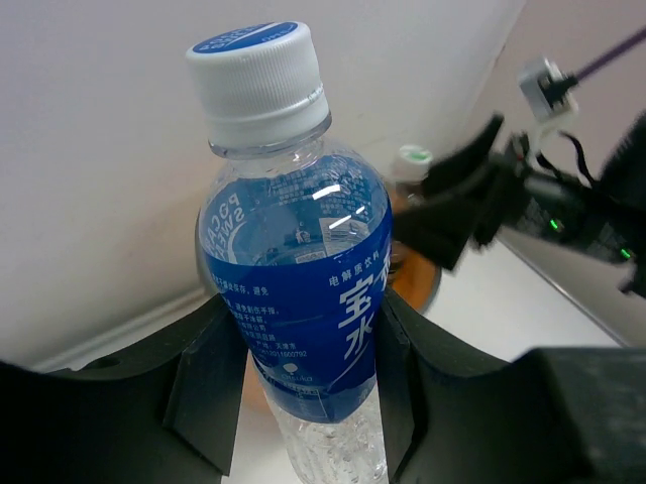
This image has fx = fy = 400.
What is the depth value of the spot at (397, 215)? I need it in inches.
Looks like 13.1 inches.
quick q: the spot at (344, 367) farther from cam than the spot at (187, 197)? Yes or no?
No.
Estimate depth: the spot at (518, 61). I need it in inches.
Roughly 28.4 inches.
